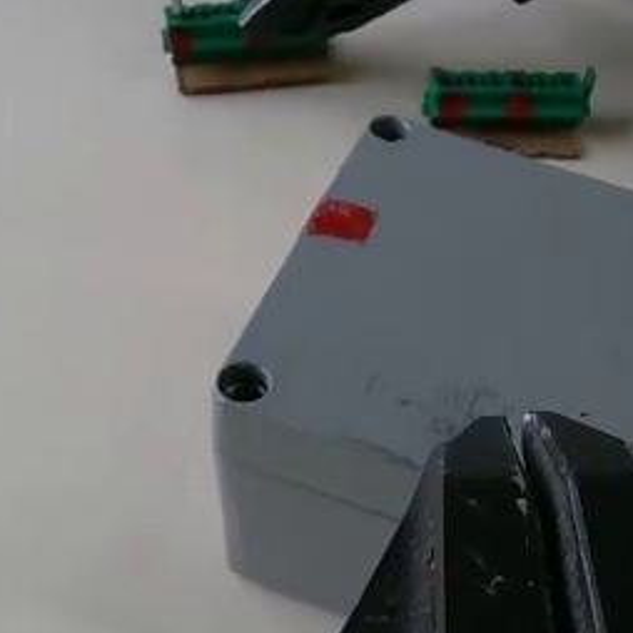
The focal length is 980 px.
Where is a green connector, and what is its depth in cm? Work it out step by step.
Pixel: (489, 95)
Opposite edges: (424, 97), (589, 97)
Span in pixels = 589 - 424 = 165 px
Actual span ≈ 4.6 cm
Distance = focal length × actual span / span in pixels = 980 × 4.6 / 165 = 27.3 cm
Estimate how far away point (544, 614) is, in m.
0.065
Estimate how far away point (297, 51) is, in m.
0.273
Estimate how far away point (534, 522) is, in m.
0.074
